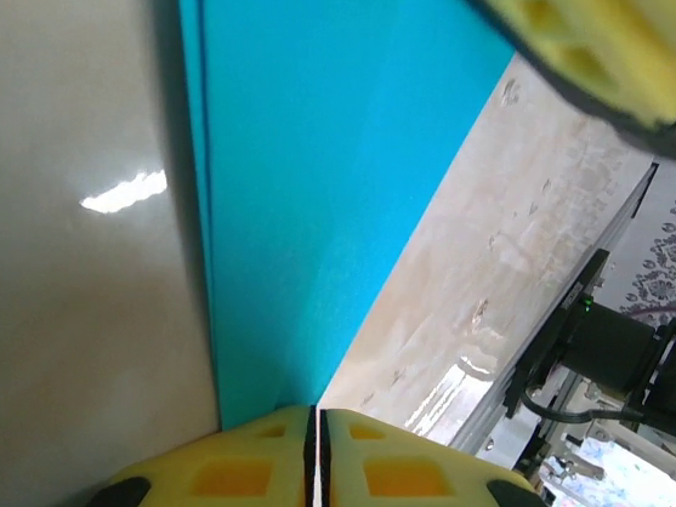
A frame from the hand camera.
Question: Need the closer of the point at (631, 383) and the point at (294, 201) to the camera. Tell me briefly.
Answer: The point at (294, 201) is nearer.

Question: At what distance from the camera does the point at (496, 4) appear? I need it in millimeters. Tell me briefly.
Answer: About 69 mm from the camera.

Question: Is the separation between the point at (601, 188) and the camera under 210 mm?
Answer: no

Question: the point at (493, 137) further from lens than the point at (557, 330)
Answer: no

